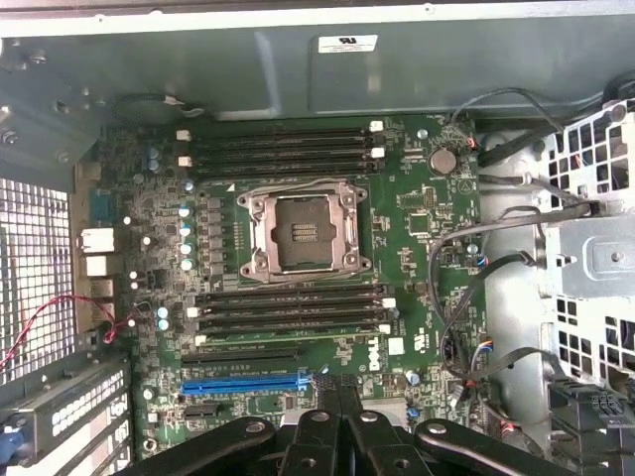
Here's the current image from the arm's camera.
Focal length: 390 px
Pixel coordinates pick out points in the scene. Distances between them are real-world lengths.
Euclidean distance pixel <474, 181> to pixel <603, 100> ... 10.4 cm.
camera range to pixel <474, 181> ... 31.5 cm.
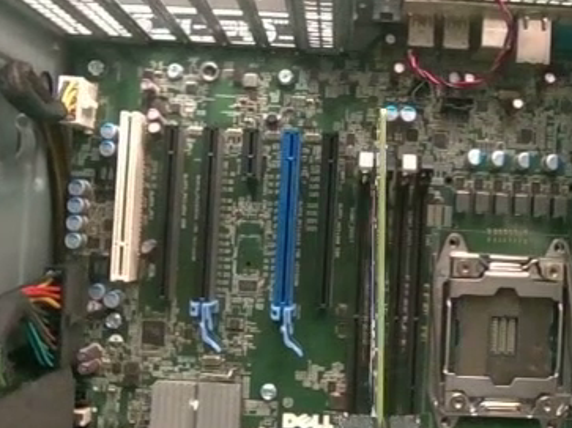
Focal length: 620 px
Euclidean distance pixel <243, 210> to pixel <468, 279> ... 12.2 cm.
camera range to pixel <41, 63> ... 31.5 cm.
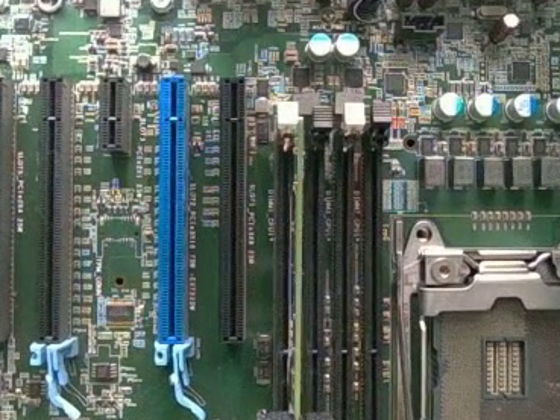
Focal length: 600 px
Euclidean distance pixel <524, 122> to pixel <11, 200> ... 18.4 cm.
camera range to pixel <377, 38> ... 21.5 cm.
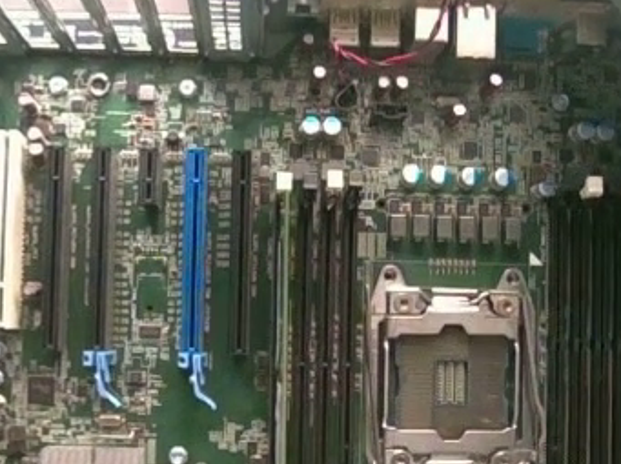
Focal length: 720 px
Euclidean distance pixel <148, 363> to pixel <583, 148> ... 22.1 cm.
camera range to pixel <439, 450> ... 31.1 cm.
